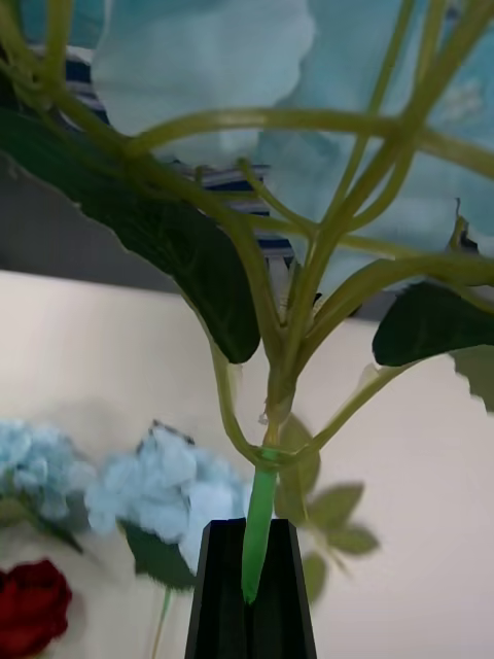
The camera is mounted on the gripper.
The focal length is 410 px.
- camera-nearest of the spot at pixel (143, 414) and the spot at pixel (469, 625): The spot at pixel (469, 625).
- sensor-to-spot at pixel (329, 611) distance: 34.0 cm.
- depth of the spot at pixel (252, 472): 39.8 cm.
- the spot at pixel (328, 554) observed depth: 35.7 cm.
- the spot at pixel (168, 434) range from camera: 39.3 cm.
